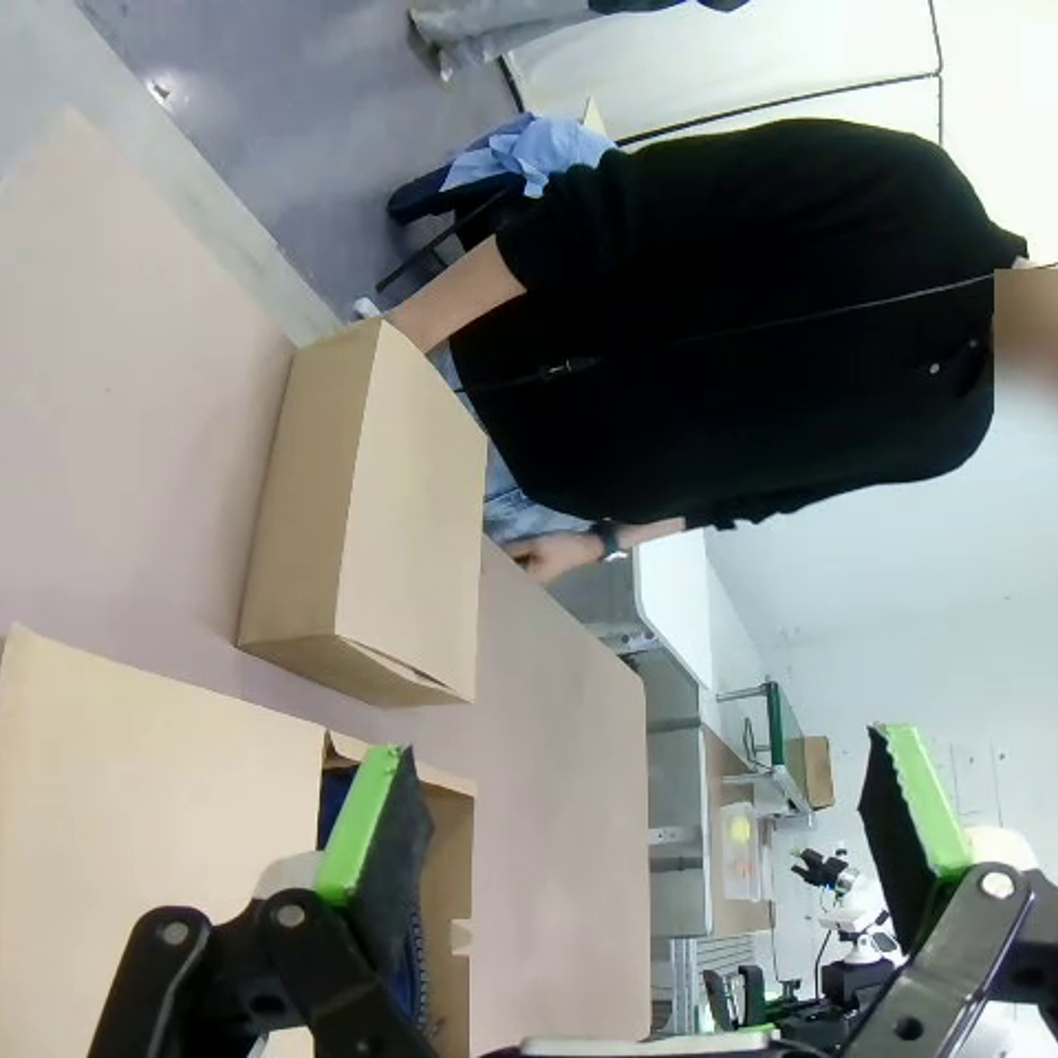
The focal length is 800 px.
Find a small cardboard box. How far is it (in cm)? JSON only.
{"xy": [364, 560], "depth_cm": 48.9}
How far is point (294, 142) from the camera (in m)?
1.743
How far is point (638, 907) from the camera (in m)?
1.115
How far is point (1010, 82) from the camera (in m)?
2.370
